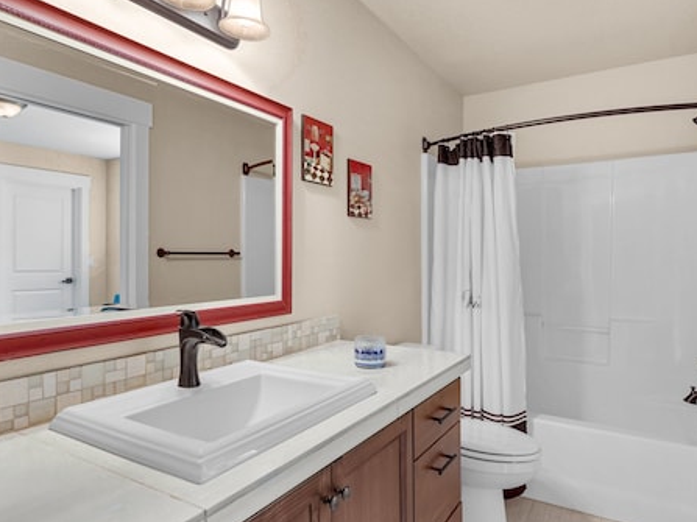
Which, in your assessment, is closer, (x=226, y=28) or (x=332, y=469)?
(x=332, y=469)

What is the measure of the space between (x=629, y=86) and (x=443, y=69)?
117cm

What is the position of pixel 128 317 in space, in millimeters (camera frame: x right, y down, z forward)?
(-578, 147, 1277)

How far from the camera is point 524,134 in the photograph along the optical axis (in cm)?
342

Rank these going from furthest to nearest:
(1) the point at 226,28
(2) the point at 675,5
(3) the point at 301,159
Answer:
(2) the point at 675,5, (3) the point at 301,159, (1) the point at 226,28

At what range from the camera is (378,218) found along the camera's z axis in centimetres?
248

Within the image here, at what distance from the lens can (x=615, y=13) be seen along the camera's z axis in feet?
7.96

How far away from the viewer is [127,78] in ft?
4.21

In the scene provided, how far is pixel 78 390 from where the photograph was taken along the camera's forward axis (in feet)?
3.75

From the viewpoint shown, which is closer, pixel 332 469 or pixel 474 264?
pixel 332 469

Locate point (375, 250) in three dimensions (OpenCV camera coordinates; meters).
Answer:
(0.13, -0.06, 2.45)

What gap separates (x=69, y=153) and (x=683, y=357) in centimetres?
324

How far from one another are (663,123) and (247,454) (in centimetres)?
320

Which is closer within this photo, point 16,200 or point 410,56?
point 16,200

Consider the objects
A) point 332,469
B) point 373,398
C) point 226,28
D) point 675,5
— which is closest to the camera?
point 332,469

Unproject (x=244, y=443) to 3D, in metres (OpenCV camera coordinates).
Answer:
(-0.19, 0.33, 0.88)

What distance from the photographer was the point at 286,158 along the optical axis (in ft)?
5.94

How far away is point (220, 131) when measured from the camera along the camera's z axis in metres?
1.57

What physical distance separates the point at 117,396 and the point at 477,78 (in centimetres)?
298

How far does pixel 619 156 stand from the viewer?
310 centimetres

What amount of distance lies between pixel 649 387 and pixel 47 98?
3305 mm

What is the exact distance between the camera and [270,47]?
1.74 meters

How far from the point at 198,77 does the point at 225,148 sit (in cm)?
23
